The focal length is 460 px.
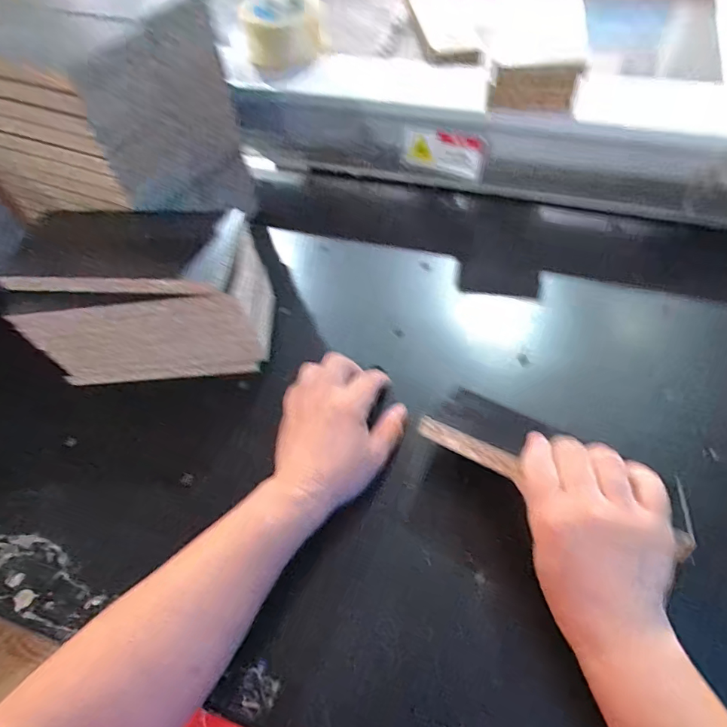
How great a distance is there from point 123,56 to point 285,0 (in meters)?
0.373

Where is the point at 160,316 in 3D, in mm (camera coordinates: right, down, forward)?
(-173, -38, 405)

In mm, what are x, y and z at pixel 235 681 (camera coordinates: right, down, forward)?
(-88, 220, 307)

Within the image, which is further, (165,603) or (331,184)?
(331,184)

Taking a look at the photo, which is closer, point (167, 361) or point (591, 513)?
point (591, 513)

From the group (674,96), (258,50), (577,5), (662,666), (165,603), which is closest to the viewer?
(662,666)

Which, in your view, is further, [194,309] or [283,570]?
[194,309]

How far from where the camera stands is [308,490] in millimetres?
337

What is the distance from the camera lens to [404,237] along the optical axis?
0.688 m

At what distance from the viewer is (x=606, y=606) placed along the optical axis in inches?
9.88

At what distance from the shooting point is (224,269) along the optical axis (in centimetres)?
40.5

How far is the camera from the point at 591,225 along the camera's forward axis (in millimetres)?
566

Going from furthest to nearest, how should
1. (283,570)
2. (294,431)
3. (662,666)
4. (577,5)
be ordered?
(577,5) > (294,431) > (283,570) > (662,666)

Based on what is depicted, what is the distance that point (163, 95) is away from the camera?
47.4cm

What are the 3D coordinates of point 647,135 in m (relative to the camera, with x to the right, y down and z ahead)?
(0.301, -0.239, 0.487)

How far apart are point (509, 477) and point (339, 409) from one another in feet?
0.475

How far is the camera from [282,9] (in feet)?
2.219

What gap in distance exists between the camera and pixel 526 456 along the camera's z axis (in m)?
0.308

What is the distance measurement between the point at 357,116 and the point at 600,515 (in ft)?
1.705

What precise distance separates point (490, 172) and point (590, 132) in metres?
0.112

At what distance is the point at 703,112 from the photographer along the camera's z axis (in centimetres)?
48.6

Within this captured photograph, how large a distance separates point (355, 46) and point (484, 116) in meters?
0.267

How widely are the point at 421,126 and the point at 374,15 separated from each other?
26.5 centimetres
